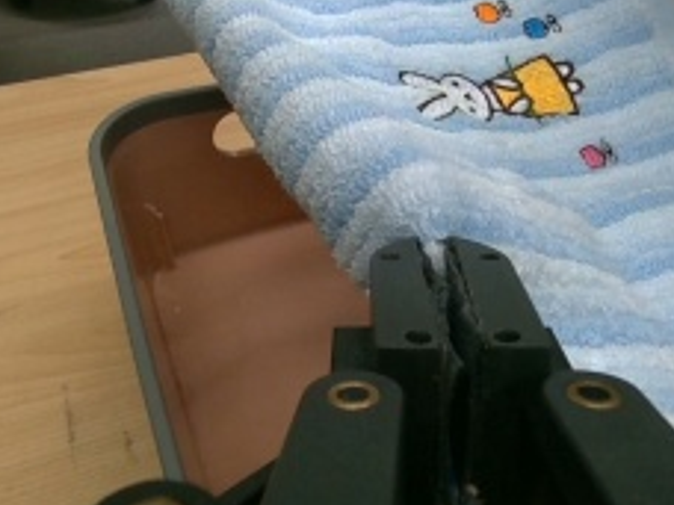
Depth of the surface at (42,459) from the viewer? 25.9 cm
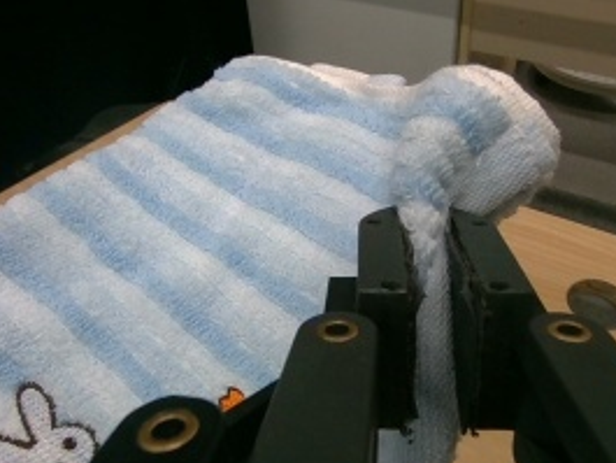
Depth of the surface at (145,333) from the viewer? 11.4 cm
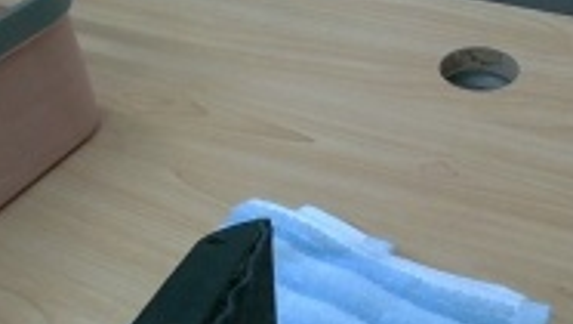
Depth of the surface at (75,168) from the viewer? 38.7 cm
